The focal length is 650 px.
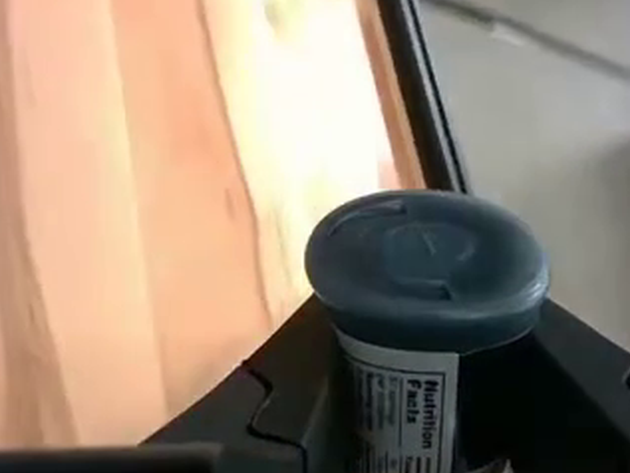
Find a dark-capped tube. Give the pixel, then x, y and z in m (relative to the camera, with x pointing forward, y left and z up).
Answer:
(422, 285), at (0.080, -0.013, -0.006)

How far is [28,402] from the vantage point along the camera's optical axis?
231 millimetres

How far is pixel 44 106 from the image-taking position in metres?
0.268

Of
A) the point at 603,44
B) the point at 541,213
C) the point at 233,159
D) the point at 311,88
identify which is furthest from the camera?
the point at 603,44

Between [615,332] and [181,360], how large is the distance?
2128mm

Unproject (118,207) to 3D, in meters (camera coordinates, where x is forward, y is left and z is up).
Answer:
(0.272, 0.079, 0.012)

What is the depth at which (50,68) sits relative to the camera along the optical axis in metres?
0.274

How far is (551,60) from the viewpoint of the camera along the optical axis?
96.24 inches

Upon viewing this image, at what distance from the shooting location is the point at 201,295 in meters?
0.282

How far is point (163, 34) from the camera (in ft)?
1.029

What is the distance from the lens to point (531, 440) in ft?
0.268

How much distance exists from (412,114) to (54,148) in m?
0.220

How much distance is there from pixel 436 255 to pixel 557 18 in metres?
2.798

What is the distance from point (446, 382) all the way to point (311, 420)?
0.021 meters

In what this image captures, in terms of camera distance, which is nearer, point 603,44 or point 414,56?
point 414,56

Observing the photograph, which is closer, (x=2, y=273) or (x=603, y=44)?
(x=2, y=273)

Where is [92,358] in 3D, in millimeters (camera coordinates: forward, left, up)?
(248, 81, -45)

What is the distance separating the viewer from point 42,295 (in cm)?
24.4
